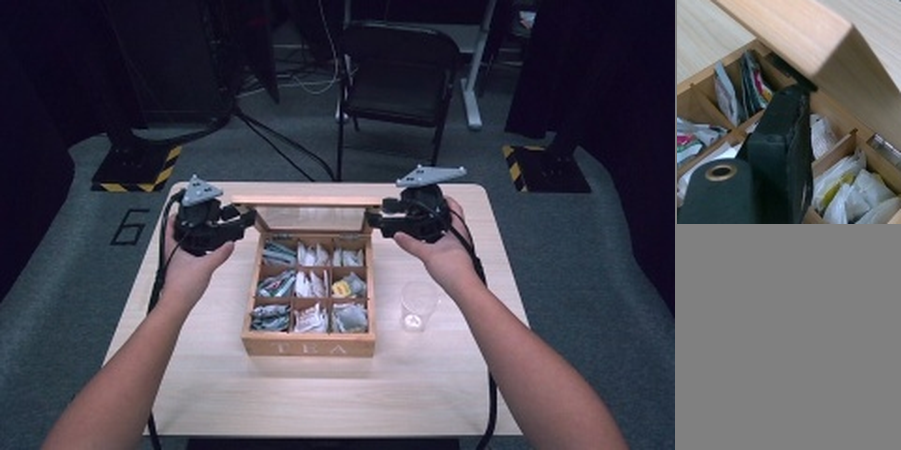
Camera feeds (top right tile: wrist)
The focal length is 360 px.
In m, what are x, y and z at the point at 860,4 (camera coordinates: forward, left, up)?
(0.505, -0.103, 0.156)

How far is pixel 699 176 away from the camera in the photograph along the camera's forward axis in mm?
71

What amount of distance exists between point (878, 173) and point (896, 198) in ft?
0.10

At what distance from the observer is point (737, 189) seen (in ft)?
0.22

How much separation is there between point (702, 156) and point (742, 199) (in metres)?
0.24

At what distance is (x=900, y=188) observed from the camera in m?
0.28

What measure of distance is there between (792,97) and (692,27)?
45.3cm

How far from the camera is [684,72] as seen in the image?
1.515 feet

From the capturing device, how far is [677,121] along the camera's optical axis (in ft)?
1.05

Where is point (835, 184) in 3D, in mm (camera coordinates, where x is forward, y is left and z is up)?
(279, -36, -56)

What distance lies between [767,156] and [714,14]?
487 mm

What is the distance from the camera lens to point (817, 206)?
0.898ft

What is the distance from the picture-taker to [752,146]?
0.07 meters

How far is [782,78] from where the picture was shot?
13.55 inches

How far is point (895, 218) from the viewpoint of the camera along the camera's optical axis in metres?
0.24

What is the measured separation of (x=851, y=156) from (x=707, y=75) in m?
0.15

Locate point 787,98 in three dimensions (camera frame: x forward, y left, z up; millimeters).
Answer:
(93, 0, 3)
